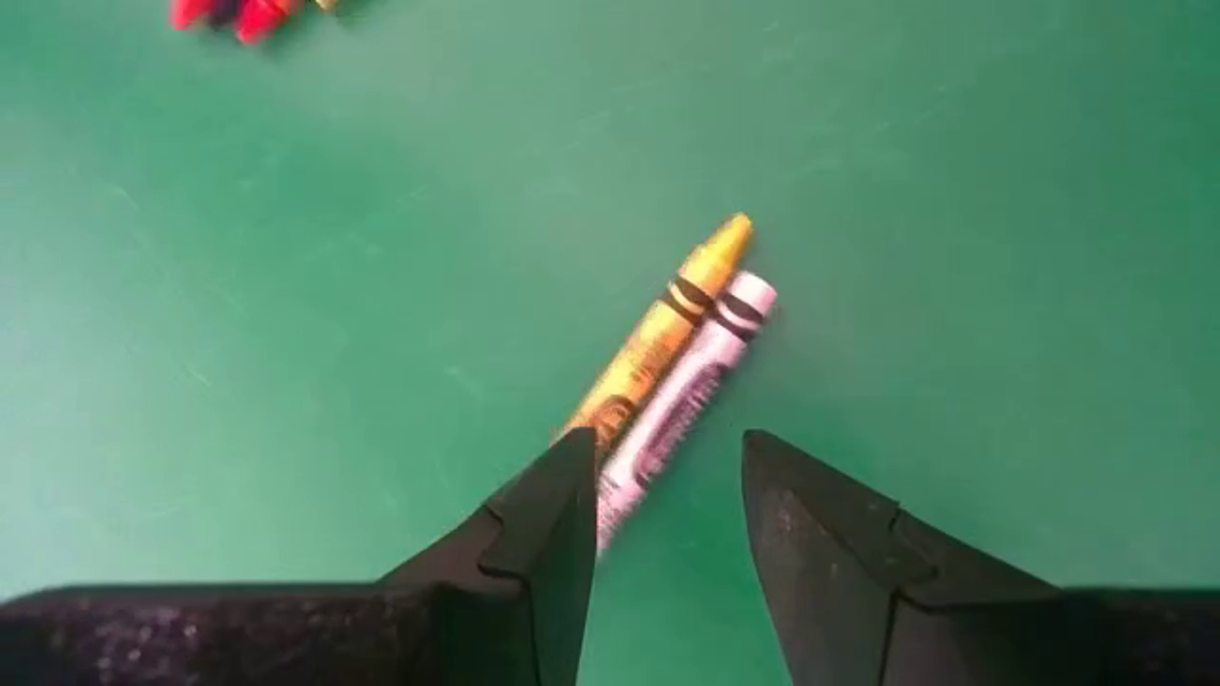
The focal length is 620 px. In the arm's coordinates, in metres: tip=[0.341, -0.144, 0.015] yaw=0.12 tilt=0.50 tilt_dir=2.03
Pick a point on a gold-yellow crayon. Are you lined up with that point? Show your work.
Gold-yellow crayon: at (662, 332)
Spot straight below the gripper: (679, 452)
Gap right in the picture ~ -0.002 m
Gap up in the picture ~ 0.024 m
Picture right, in the arm's axes = (cos(yaw), sin(yaw)) = (cos(0.12), sin(0.12)) = (0.993, 0.120)
Picture up, in the arm's axes = (-sin(yaw), cos(yaw)) = (-0.120, 0.993)
Move = gap right * picture right + gap up * picture up = -0.002 * (0.993, 0.120) + 0.024 * (-0.120, 0.993) = (-0.005, 0.024) m
Target = tip + move = (0.341, -0.144) + (-0.005, 0.024) = (0.336, -0.120) m
Distance to move = sqrt((-0.005)**2 + 0.024**2) = 0.025 m
Lined up (within 0.02 m)? 0.025 >= 0.02, so no
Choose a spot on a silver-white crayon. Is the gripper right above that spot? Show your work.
Silver-white crayon: at (710, 359)
Spot straight below the gripper: (679, 452)
Gap right in the picture ~ 0.007 m
Gap up in the picture ~ 0.018 m
Picture right, in the arm's axes = (cos(yaw), sin(yaw)) = (cos(0.12), sin(0.12)) = (0.993, 0.120)
Picture up, in the arm's axes = (-sin(yaw), cos(yaw)) = (-0.120, 0.993)
Move = gap right * picture right + gap up * picture up = 0.007 * (0.993, 0.120) + 0.018 * (-0.120, 0.993) = (0.005, 0.019) m
Target = tip + move = (0.341, -0.144) + (0.005, 0.019) = (0.346, -0.125) m
Distance to move = sqrt(0.005**2 + 0.019**2) = 0.01965 m
Lined up (within 0.02 m)? 0.01965 < 0.02, so yes
